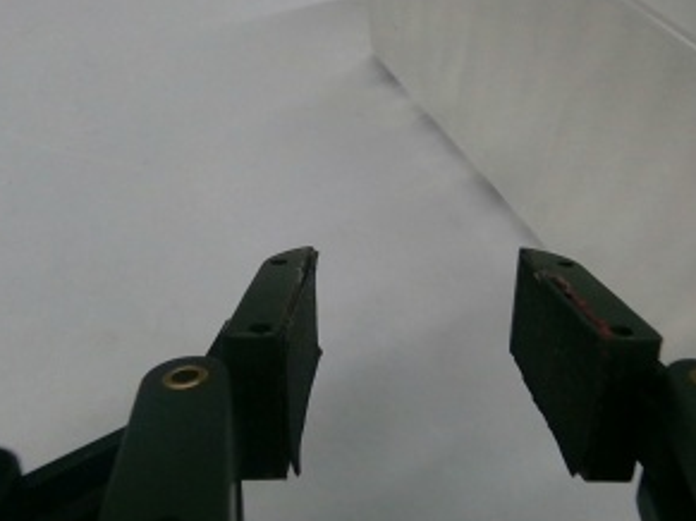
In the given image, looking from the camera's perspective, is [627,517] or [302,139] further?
[302,139]

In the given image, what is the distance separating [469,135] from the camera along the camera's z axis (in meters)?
0.197

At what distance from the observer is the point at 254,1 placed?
0.284 m

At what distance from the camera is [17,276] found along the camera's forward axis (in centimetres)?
18.3

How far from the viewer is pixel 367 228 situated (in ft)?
0.630

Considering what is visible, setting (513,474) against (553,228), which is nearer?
(513,474)

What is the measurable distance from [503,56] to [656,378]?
0.121 metres

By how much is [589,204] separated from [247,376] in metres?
0.119

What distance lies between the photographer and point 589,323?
2.95 inches

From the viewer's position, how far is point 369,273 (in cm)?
18.1

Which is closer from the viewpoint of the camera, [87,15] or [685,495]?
[685,495]

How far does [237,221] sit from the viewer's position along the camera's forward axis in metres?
0.195

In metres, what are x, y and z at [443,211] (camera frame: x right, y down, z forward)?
(0.036, -0.019, 0.196)

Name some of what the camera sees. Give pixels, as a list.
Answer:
- clear plastic tray (603, 130)

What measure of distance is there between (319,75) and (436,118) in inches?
2.56

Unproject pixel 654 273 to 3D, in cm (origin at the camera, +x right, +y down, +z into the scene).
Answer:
(8.3, 0.4, 13.7)

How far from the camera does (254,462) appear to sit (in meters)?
0.079
